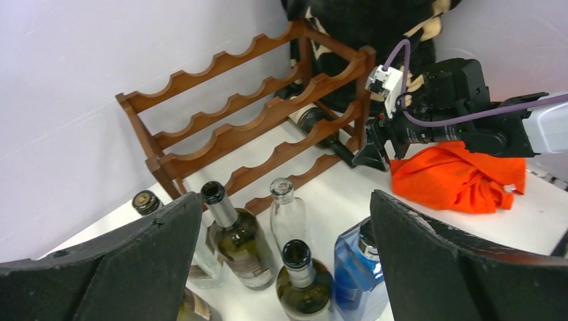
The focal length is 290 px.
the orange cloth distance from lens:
566 millimetres
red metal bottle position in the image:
no red metal bottle in view
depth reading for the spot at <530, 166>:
668 millimetres
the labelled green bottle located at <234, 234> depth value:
395 millimetres
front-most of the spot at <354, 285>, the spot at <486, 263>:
the spot at <486, 263>
